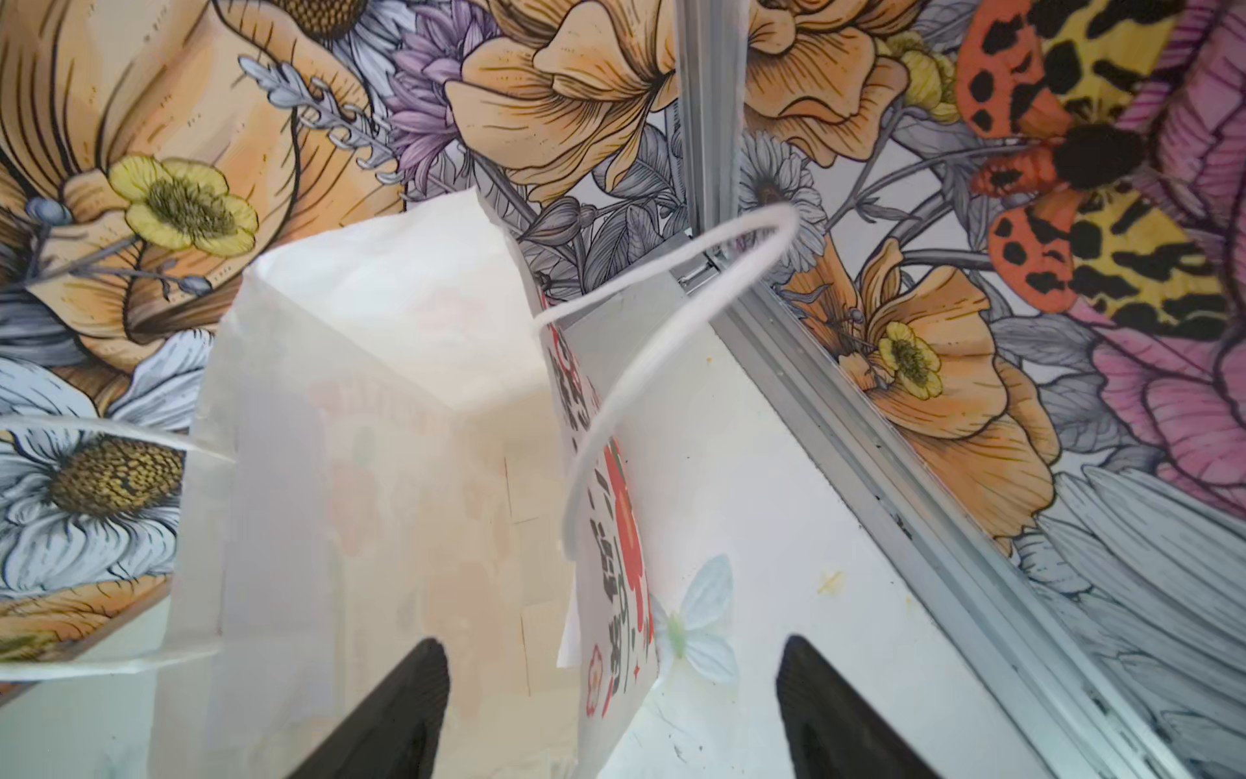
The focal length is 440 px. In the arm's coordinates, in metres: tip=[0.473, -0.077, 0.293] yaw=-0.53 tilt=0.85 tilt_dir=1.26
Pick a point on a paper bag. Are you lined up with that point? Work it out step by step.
Paper bag: at (351, 472)
Spot straight below the gripper: (688, 608)
Gap right in the picture: about -0.153 m
Gap up in the picture: about 0.067 m
Picture right, in the arm's axes = (cos(yaw), sin(yaw)) = (cos(-0.53), sin(-0.53)) = (0.863, -0.506)
Picture up, in the arm's axes = (-sin(yaw), cos(yaw)) = (0.506, 0.863)
Move = gap right * picture right + gap up * picture up = -0.153 * (0.863, -0.506) + 0.067 * (0.506, 0.863) = (-0.098, 0.135) m
Goal = tip + move = (0.473, -0.077) + (-0.098, 0.135) = (0.375, 0.058) m
Length of the move = sqrt((-0.098)^2 + 0.135^2) = 0.167 m
Lined up (within 0.02 m)? 0.167 >= 0.02, so no
